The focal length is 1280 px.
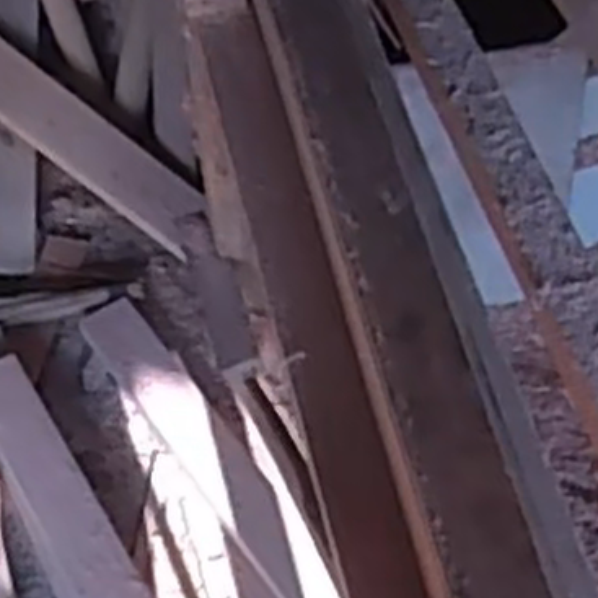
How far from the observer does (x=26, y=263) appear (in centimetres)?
177.6

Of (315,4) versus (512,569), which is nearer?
(512,569)

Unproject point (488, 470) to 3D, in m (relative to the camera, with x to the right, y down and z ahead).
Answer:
(0.099, 0.090, 0.665)

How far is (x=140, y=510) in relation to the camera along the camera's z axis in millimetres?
1512

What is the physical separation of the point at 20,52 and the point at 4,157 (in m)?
0.159

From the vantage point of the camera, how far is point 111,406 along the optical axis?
1633 mm

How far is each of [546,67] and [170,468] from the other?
0.641m

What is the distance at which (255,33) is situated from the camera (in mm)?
1018

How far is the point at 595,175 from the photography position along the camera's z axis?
5.611 feet

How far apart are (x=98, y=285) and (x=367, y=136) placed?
3.062 feet

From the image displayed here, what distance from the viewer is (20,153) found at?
5.796 ft

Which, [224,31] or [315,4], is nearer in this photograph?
[315,4]

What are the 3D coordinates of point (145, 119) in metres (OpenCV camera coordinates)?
(-0.217, -0.253, 1.842)

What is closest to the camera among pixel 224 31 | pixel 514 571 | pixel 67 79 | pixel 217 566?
pixel 514 571

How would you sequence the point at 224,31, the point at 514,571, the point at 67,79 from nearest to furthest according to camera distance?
the point at 514,571 < the point at 224,31 < the point at 67,79

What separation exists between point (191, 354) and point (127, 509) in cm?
22.4

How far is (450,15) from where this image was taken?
1.130 metres

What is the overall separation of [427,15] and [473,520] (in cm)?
59.7

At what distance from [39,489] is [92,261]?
39.9 centimetres

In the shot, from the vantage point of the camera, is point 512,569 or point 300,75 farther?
point 300,75

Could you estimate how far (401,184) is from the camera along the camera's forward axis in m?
0.809

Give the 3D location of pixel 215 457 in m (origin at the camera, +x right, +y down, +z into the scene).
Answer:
(-0.101, 0.192, 1.543)

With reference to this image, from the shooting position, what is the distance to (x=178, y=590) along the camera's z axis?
1.457 meters
